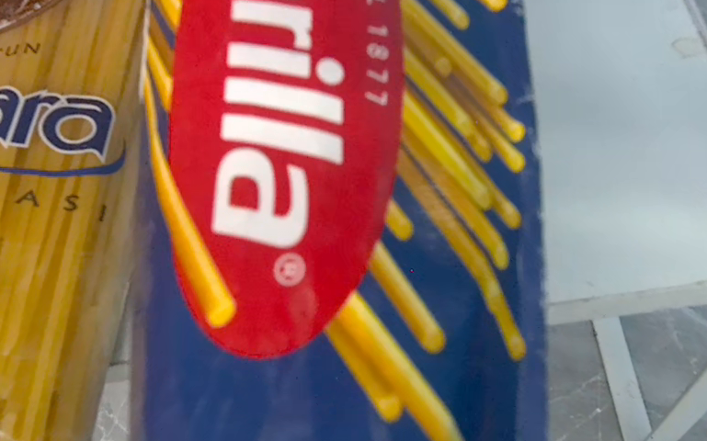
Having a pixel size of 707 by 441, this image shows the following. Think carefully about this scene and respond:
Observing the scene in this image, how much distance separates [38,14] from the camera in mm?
169

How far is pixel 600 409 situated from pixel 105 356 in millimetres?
222

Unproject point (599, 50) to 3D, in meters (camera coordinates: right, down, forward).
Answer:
(0.066, -0.042, 0.166)

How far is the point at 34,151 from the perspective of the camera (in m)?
0.15

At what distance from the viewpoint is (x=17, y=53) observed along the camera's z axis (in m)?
0.16

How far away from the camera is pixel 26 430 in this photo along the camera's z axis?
0.12m

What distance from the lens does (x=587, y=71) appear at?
163mm

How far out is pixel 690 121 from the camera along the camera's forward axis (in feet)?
0.49

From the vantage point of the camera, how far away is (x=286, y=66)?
0.252ft

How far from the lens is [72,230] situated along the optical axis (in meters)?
0.14

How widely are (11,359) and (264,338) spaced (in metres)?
0.09

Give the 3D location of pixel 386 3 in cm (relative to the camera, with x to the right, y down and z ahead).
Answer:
(0.4, -2.7, 8.2)

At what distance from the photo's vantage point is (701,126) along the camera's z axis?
14.9 centimetres

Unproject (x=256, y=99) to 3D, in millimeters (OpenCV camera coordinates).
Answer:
(-12, -14, 75)
